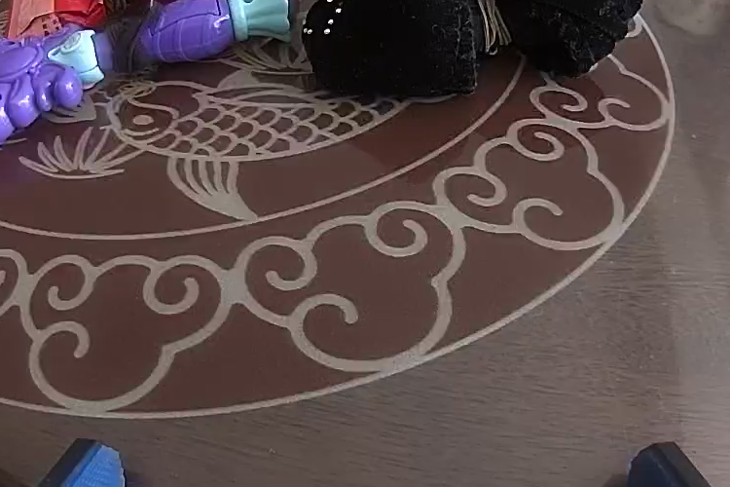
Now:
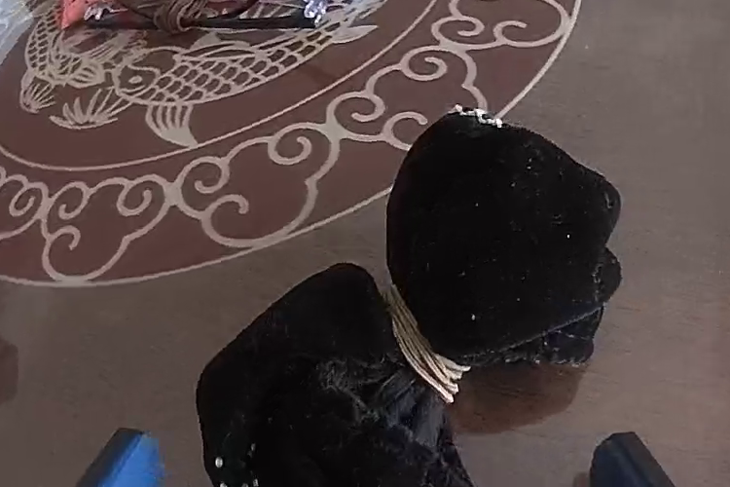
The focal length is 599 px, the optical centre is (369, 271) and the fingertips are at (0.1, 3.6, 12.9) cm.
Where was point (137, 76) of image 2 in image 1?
[145, 116]
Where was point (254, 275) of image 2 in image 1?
[391, 418]
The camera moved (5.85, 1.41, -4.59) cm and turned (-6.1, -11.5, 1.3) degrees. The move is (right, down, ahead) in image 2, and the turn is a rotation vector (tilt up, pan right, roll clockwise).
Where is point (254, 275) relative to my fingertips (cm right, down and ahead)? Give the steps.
Same point in image 1: (391, 418)
Lens distortion: small
Corrected for the turn = (391, 418) rotated by (6.1, 11.5, -1.3) degrees = (515, 353)
Disparity in x = 515 - 254 = 261 px
Pixels from centre = 515 - 369 = 146 px
Depth = (focal length · move right - pixels from centre · move ahead) / disparity = (599 · 5.85 - 146 · (-4.59)) / 261 = (3504.15 - (-670.14)) / 261 = 4174.29 / 261 = 16.0 cm
Right of the camera = (x - centre x) · depth / focal length = (254 - 369) · 16.0 / 599 = -3.1 cm
Down from the camera = (y - centre y) · depth / focal length = (275 - 271) · 16.0 / 599 = 0.1 cm
Offset = (right, down, depth) - fingertips = (-3.1, 0.1, 16.0) - (0.1, 3.6, 12.9) = (-3.2, -3.5, 3.1) cm
Is that point where the fingertips would close? no
